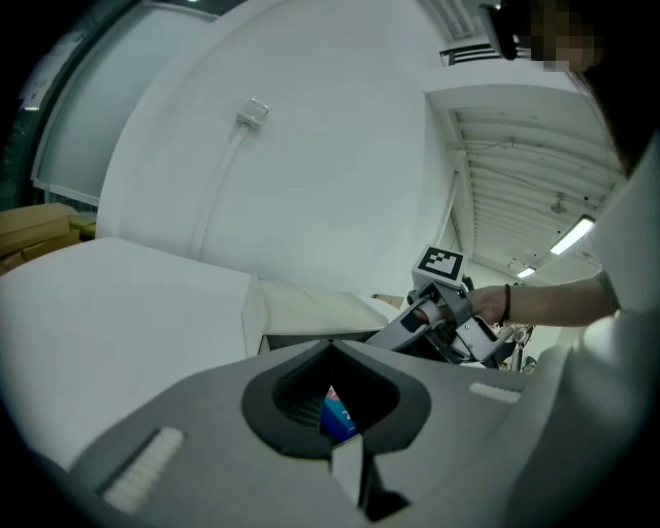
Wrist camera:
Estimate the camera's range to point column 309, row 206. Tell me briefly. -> Roughly 60.2 centimeters.
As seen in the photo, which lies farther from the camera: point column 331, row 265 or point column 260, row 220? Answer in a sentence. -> Point column 331, row 265 is further away.
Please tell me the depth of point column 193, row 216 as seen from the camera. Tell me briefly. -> Depth: 38.1 centimeters.
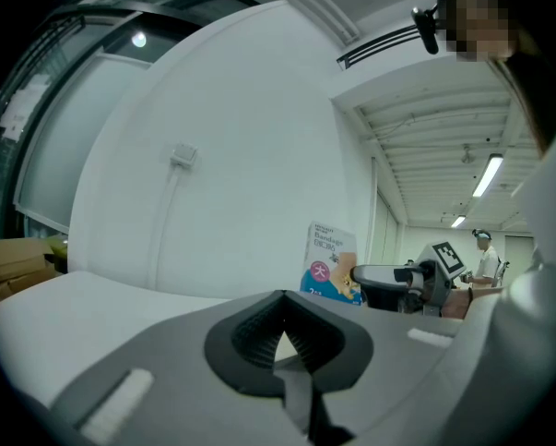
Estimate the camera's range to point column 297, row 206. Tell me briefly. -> Roughly 80.4 centimeters.
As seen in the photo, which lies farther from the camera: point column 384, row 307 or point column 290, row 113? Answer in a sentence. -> Point column 290, row 113 is further away.
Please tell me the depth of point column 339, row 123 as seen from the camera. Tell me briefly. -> Depth: 112.7 centimeters.
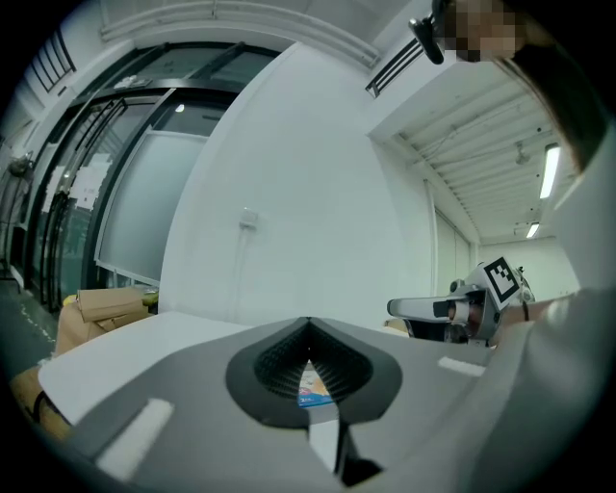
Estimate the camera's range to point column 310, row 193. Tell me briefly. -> Roughly 84.7 centimeters.
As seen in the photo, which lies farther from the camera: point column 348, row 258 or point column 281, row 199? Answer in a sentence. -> Point column 348, row 258 is further away.
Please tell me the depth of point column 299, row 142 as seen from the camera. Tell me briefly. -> Depth: 86.8 centimeters.
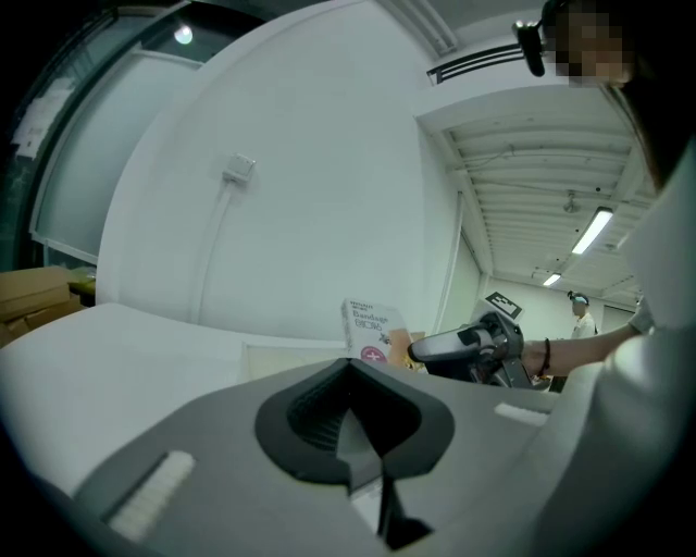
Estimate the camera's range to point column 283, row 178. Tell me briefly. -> Roughly 52.4 centimeters.
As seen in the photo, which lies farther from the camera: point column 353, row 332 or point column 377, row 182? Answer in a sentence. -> Point column 377, row 182 is further away.
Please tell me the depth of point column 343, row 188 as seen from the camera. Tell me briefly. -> Depth: 68.1 centimeters.
